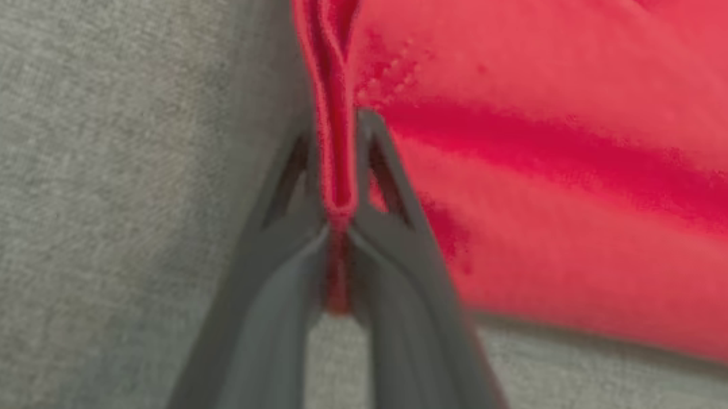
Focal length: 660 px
Measured from the camera, pixel column 640, row 371 is 169 mm away.
The camera sees pixel column 169, row 101 at a depth of 108 mm.
In this image, the depth of pixel column 79, row 319 is roughly 97 mm.
